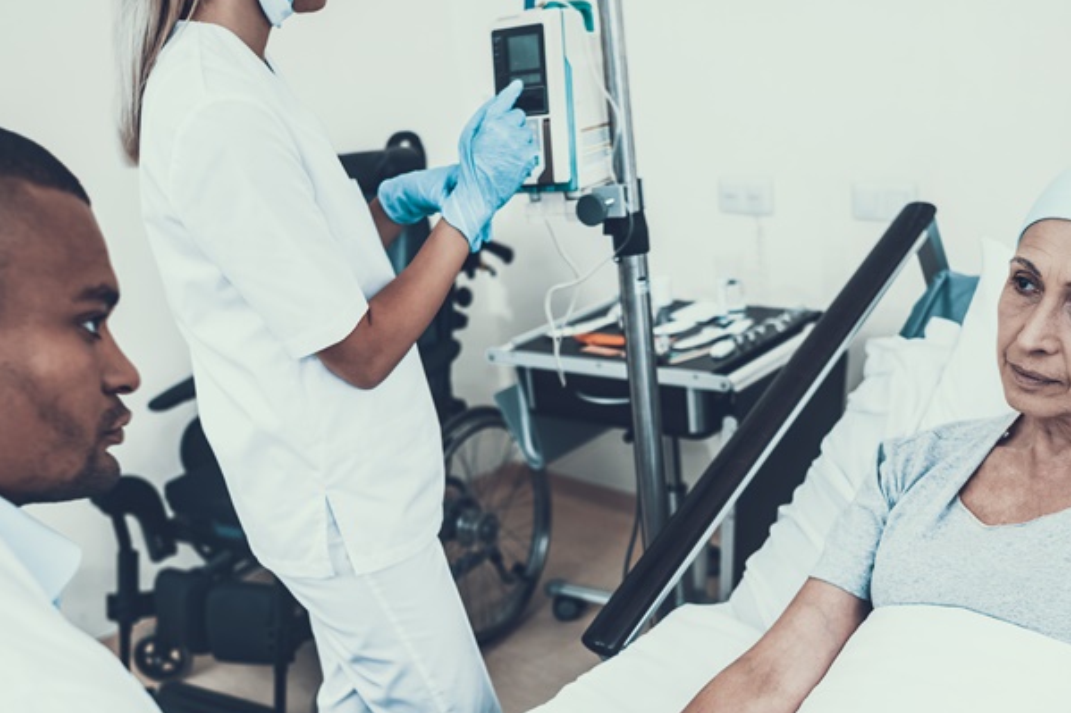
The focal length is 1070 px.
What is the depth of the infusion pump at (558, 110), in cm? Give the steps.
Edges: (549, 5), (570, 196)
Physical size ≈ 28.2 cm
Size in pixels = √((570 - 549)² + (196 - 5)²) = 192 px
Depth = focal length × physical size / size in pixels = 1070 × 28.2 / 192 = 157.2 cm
